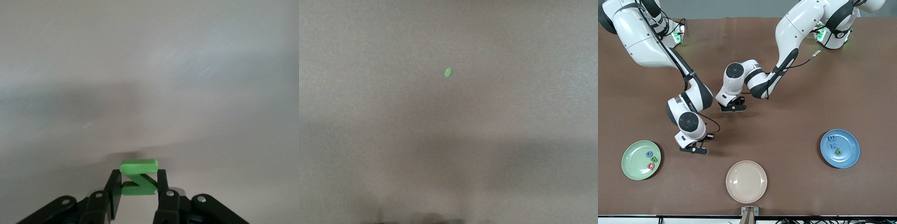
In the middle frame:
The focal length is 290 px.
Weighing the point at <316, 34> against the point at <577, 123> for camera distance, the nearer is the point at <316, 34>.
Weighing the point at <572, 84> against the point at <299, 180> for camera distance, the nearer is the point at <299, 180>.
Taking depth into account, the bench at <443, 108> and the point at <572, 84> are 74 mm apart.
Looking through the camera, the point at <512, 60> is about 160 mm away.
